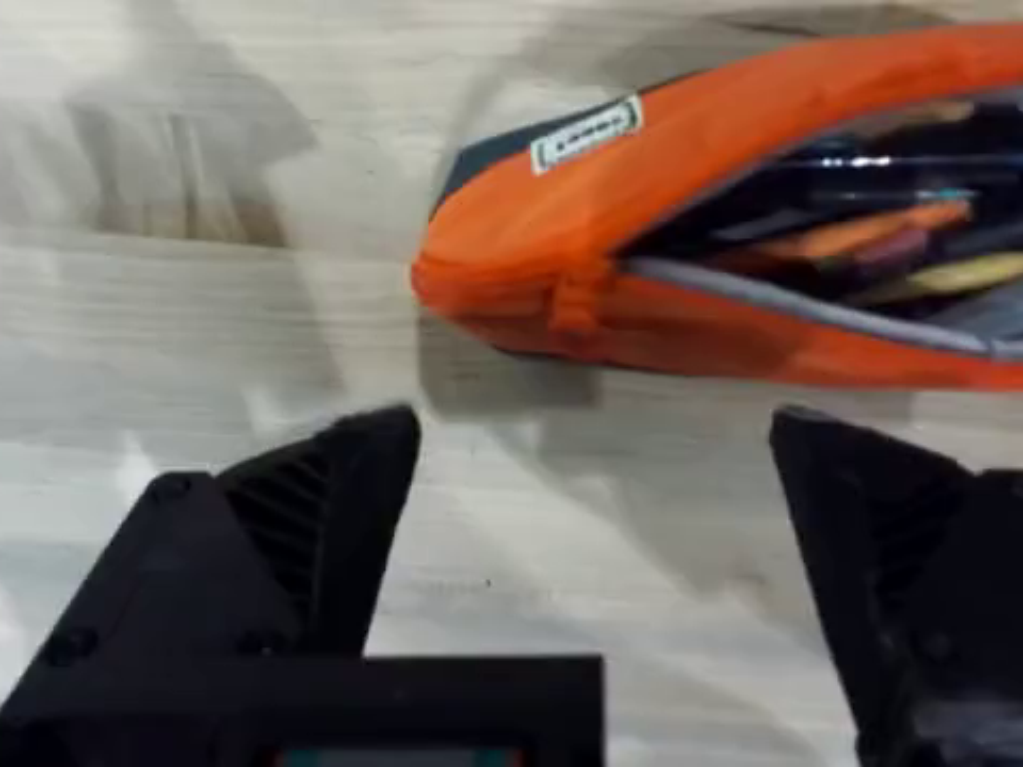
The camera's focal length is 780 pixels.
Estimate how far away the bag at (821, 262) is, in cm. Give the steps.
Actual size ≈ 9.0 cm
Endpoints: (821, 41), (821, 384)
Size in the image = 384 - 41 = 343 px
Distance = focal length · actual size / size in the image = 780 · 9.0 / 343 = 20.5 cm
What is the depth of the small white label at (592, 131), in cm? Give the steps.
Actual size ≈ 3.7 cm
Endpoints: (531, 160), (639, 110)
Size in the image = √((639 - 531)² + (160 - 110)²) = 119 px
Distance = focal length · actual size / size in the image = 780 · 3.7 / 119 = 24.3 cm
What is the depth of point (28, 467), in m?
0.329
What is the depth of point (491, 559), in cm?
32.9
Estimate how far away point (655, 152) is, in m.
0.201
